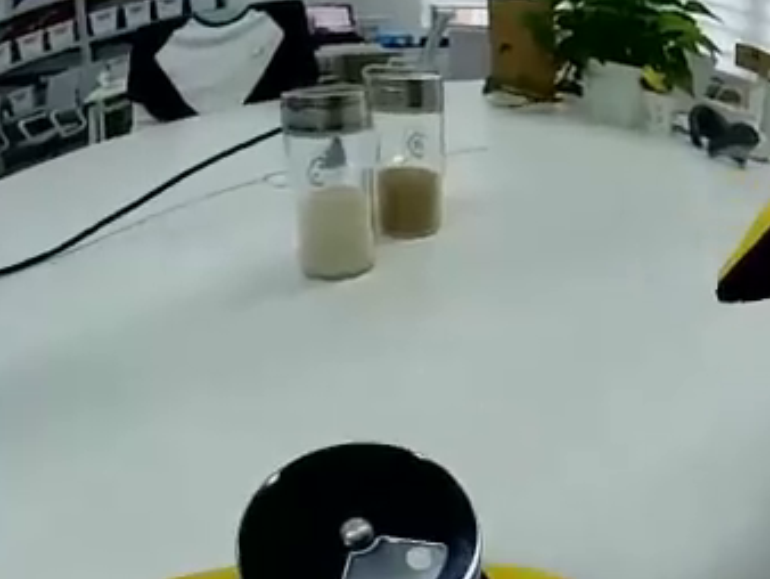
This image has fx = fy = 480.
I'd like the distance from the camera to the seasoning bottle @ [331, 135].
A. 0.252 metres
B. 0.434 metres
A. 0.252 metres
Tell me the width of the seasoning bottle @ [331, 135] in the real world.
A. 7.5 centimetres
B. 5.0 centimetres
B. 5.0 centimetres
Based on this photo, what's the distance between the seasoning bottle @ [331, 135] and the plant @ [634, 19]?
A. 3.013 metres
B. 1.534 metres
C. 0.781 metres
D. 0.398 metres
C. 0.781 metres
